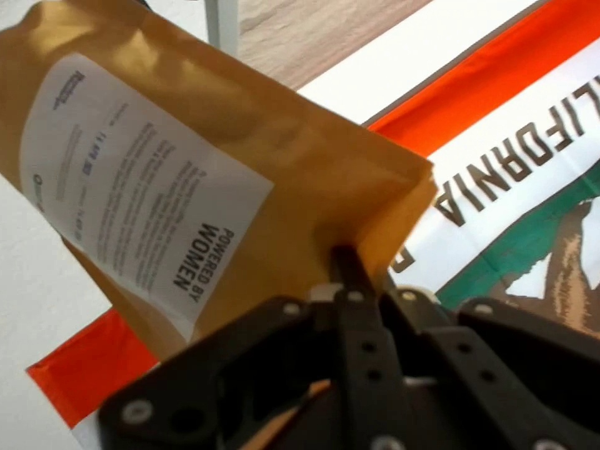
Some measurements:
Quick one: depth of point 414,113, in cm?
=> From the lens, point 414,113 is about 90.4 cm away.
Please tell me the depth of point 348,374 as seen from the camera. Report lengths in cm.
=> From where the picture was taken, point 348,374 is about 9.0 cm away.
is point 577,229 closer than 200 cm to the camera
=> Yes.
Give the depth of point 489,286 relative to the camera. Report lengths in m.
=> The distance between the lens and point 489,286 is 0.849 m.
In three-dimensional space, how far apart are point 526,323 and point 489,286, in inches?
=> The real-world distance between point 526,323 and point 489,286 is approximately 31.1 in.
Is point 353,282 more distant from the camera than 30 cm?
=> No.
